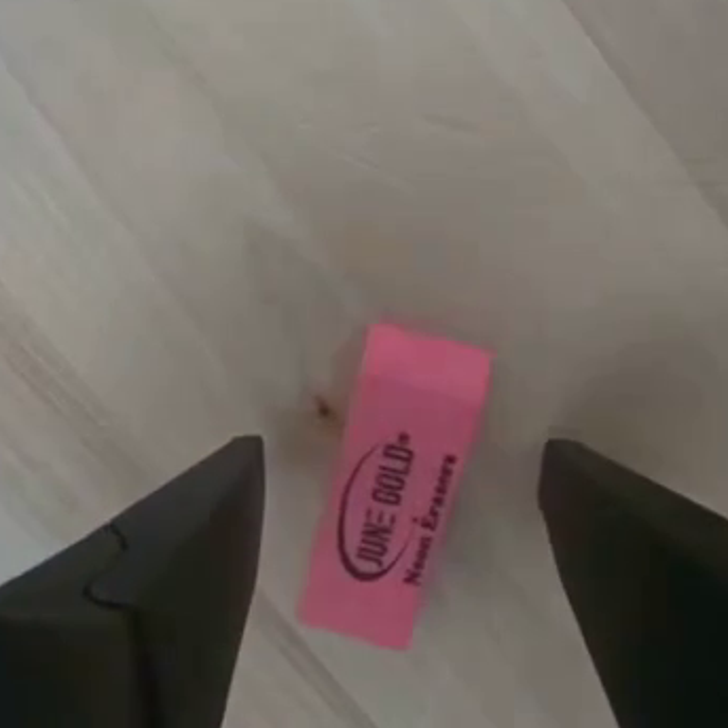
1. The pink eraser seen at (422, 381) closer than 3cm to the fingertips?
yes
